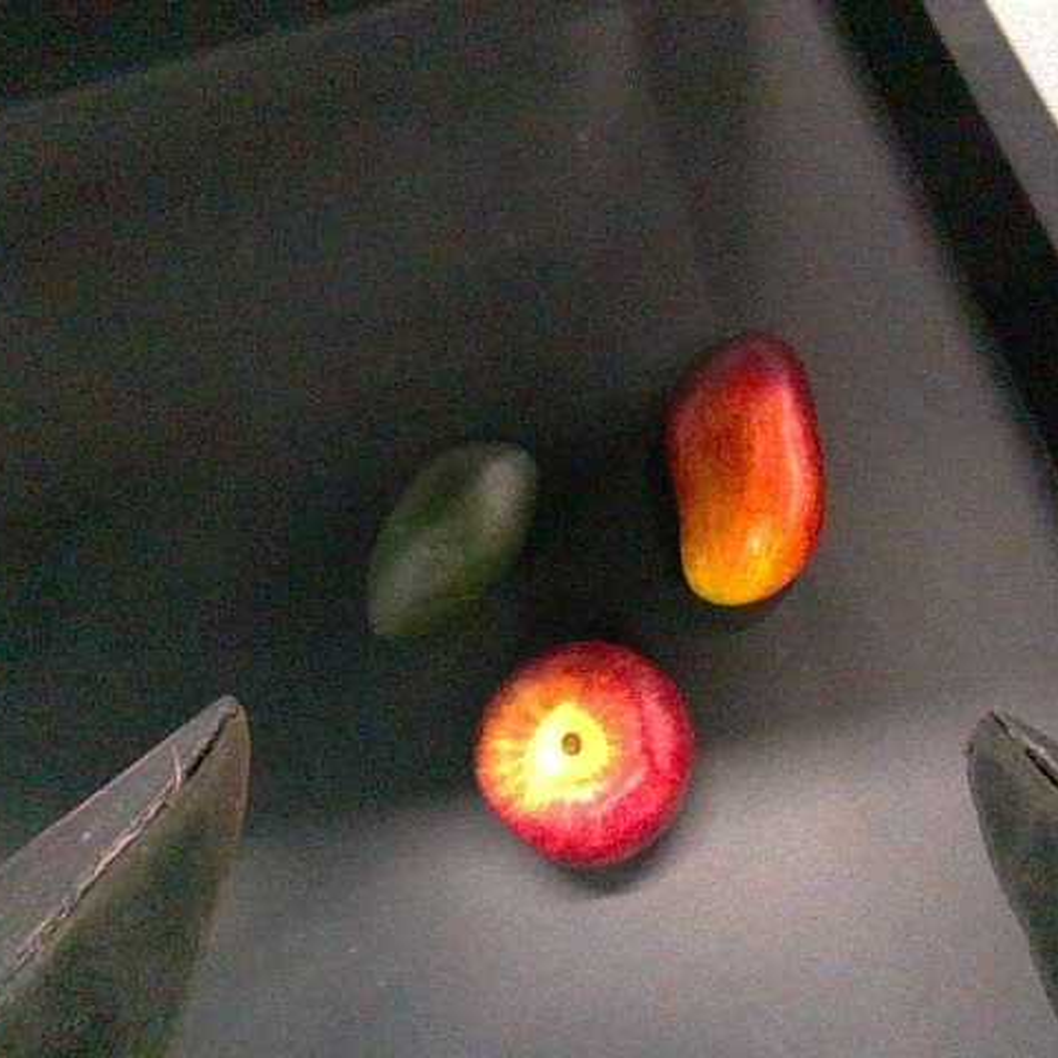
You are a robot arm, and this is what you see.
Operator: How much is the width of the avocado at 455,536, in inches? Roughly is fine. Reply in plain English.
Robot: The width of the avocado at 455,536 is 2 in.
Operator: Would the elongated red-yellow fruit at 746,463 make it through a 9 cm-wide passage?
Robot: Yes.
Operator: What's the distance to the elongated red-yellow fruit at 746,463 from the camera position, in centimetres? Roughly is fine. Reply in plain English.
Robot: The range from the camera to the elongated red-yellow fruit at 746,463 is 35 cm.
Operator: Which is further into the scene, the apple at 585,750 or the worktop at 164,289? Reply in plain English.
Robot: As for the apple at 585,750 and the worktop at 164,289, the farther away is the worktop.
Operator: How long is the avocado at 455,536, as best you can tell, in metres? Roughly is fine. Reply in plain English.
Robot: The real-world length of the avocado at 455,536 comes to approximately 0.10 m.
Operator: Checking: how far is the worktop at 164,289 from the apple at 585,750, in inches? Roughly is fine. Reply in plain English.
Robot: Straight-line distance, the worktop at 164,289 to the apple at 585,750: 15 in.
